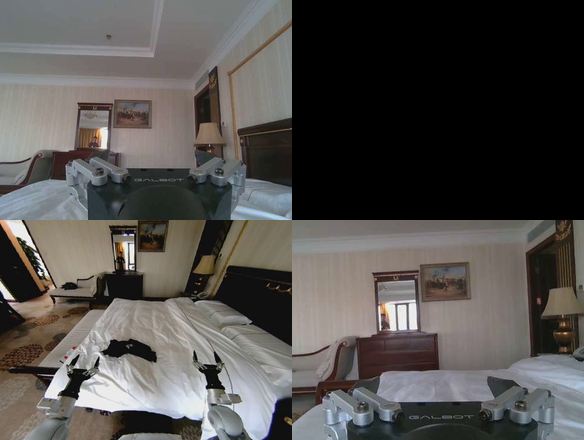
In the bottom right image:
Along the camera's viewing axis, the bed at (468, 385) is 1.39 m out.
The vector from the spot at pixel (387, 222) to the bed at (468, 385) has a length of 2.79 m.
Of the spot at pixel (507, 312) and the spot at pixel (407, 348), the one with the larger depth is the spot at pixel (507, 312).
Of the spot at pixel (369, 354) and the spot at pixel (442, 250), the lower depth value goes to the spot at pixel (369, 354).
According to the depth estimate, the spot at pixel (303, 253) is 3.63 m from the camera.
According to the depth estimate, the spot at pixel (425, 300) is 3.82 m from the camera.
